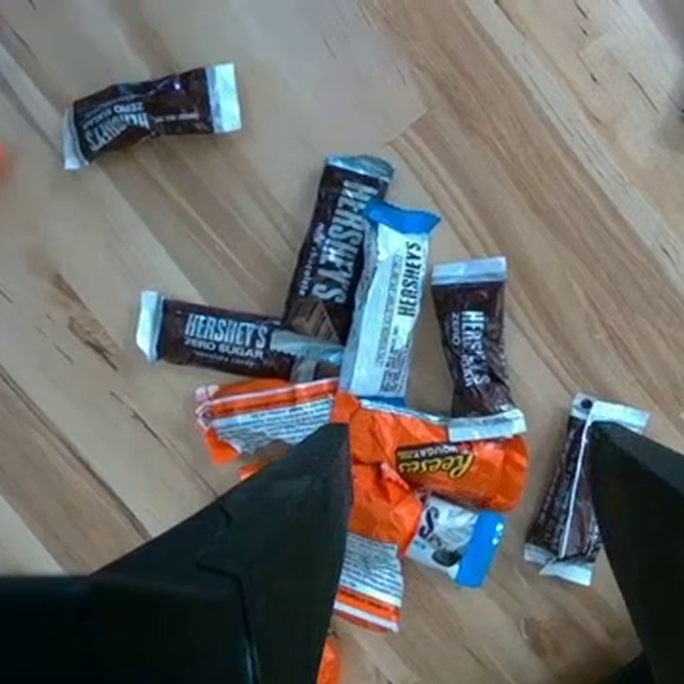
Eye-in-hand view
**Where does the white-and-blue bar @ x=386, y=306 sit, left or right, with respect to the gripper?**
left

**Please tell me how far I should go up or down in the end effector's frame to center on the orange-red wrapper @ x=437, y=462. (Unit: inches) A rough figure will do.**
down: 3 inches

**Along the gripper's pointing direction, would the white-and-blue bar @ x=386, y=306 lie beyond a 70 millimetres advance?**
yes

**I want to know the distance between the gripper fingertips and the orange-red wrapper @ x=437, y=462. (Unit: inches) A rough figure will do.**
6 inches

